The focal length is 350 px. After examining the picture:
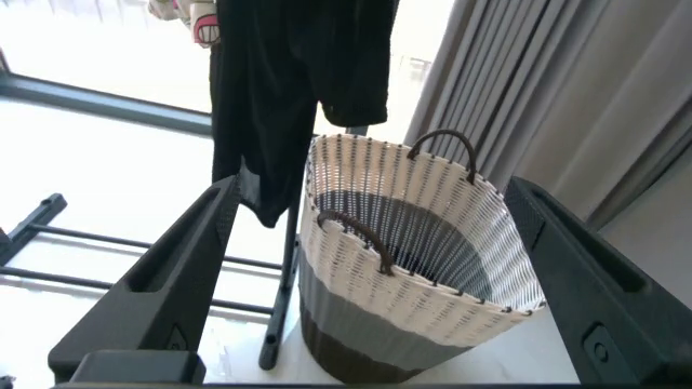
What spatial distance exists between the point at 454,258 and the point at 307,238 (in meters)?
0.503

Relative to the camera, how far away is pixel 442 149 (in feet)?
4.288

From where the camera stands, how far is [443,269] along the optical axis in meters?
1.052

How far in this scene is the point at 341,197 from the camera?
1.045 m

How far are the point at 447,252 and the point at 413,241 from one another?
0.112 m

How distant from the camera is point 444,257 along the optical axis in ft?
3.477

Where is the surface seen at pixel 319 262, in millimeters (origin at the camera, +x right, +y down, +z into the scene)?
(-48, 137, 717)

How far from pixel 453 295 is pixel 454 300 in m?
0.012

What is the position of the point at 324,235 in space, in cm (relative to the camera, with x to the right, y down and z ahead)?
(-3.5, 7.8, 67.8)

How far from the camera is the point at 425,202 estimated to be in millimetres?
1082

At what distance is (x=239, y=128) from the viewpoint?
0.733 m

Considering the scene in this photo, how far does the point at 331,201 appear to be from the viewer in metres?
1.007

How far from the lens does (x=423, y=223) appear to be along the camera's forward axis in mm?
1103

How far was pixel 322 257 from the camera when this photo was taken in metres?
0.697

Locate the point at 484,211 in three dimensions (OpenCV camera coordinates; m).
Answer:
(0.383, 0.044, 0.944)
